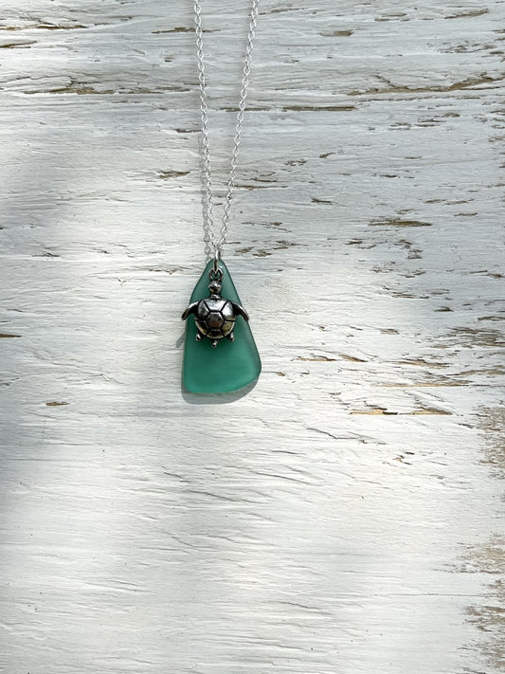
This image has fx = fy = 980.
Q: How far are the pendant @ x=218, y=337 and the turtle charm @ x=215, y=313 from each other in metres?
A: 0.006 meters
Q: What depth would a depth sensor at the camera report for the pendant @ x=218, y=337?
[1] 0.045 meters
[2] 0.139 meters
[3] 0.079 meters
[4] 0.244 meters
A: 4
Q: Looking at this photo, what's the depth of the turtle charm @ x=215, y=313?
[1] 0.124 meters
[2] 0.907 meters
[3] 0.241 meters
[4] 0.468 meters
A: 3
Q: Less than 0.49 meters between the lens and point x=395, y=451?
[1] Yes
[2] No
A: 1
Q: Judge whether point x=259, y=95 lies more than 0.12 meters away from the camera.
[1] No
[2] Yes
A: 2
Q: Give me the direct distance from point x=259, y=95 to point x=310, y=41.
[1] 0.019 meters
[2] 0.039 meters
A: 1
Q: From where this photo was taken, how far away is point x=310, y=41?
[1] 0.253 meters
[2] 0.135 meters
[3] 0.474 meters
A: 1
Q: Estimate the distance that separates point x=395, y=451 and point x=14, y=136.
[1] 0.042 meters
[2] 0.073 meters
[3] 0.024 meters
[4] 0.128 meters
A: 4
